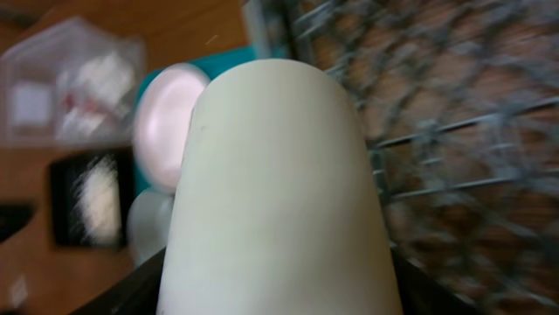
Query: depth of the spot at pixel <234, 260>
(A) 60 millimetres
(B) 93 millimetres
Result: (A) 60 millimetres
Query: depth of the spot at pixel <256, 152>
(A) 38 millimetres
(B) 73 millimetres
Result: (B) 73 millimetres
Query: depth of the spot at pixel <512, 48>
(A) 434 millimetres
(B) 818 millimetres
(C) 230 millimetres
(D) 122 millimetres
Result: (C) 230 millimetres
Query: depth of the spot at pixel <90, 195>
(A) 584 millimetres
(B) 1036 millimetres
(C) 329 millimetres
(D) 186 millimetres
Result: (A) 584 millimetres
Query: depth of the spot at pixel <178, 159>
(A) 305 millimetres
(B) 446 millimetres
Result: (B) 446 millimetres
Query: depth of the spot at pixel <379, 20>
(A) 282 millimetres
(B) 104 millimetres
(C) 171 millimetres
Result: (A) 282 millimetres
